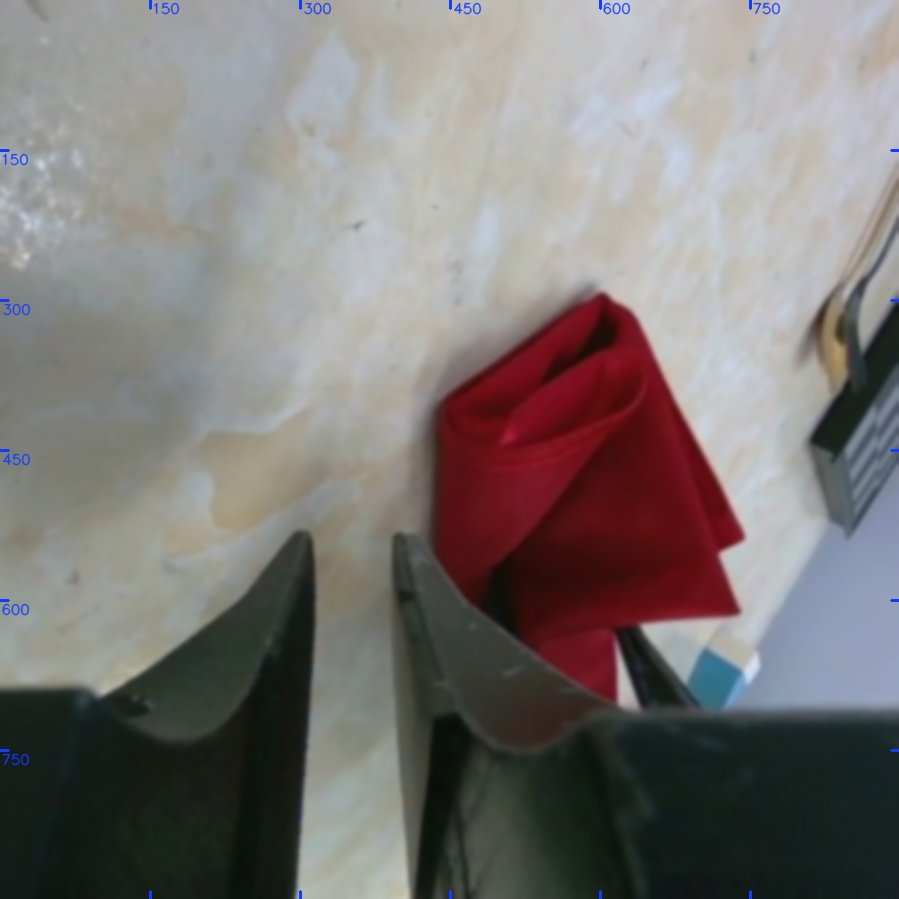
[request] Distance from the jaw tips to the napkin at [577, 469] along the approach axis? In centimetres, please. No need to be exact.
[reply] Approximately 6 centimeters.
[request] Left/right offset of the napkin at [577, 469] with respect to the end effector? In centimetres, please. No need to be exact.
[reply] Right by 6 centimeters.
